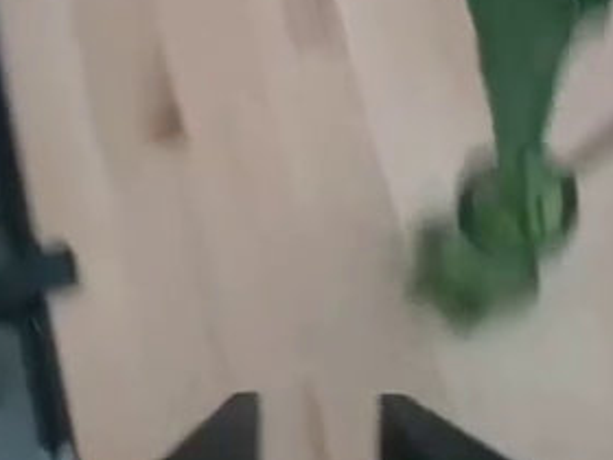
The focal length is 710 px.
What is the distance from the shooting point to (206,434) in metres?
0.083

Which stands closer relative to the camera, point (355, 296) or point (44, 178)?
point (355, 296)

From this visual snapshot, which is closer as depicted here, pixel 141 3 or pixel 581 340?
pixel 581 340

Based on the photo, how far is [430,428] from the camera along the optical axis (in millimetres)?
89

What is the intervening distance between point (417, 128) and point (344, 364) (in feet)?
0.403

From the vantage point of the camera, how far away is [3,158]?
0.382 m

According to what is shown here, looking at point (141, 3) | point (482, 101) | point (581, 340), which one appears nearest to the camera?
point (581, 340)

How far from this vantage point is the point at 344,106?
0.369 m

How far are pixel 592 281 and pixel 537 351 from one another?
0.137 feet

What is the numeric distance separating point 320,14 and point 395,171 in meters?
0.093

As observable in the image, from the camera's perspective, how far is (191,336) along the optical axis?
35.4 centimetres

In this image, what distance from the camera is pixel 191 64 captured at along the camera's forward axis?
38.2 centimetres

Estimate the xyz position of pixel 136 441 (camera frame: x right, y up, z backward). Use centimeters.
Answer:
(-8.6, -10.7, -34.6)

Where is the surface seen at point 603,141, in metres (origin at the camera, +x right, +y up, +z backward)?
(0.141, 0.041, -0.352)

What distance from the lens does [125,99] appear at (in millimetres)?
382

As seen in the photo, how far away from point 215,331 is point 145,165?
0.316ft

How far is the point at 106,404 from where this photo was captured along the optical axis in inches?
13.83

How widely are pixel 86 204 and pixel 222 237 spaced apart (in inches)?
3.03

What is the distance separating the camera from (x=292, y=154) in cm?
36.7

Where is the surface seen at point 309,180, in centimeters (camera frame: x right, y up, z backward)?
(0.1, 2.4, -36.3)

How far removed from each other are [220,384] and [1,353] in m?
0.837

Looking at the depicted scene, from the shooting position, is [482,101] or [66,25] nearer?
[482,101]

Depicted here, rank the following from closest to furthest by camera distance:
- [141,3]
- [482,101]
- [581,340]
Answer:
1. [581,340]
2. [482,101]
3. [141,3]
